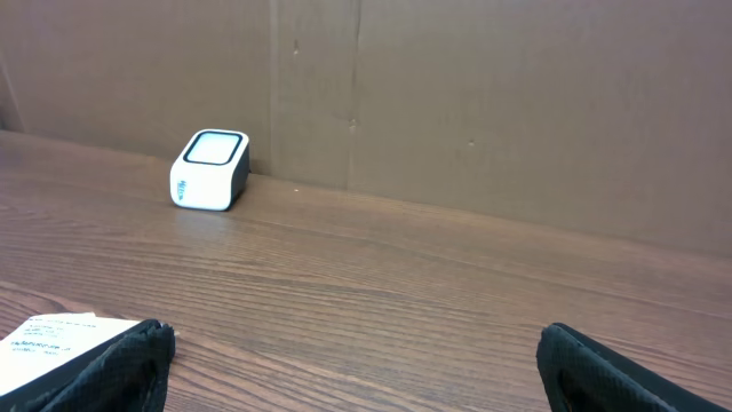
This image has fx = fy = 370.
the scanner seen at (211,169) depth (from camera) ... 0.533 metres.
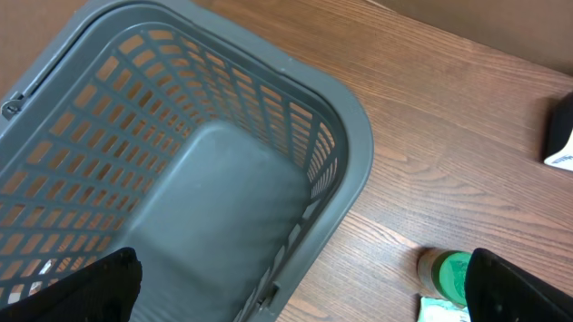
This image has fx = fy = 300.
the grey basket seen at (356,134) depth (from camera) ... 0.224 metres.
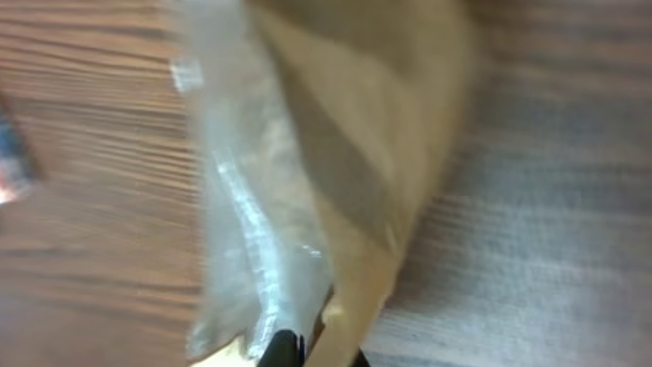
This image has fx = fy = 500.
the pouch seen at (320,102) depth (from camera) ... 0.170 metres.
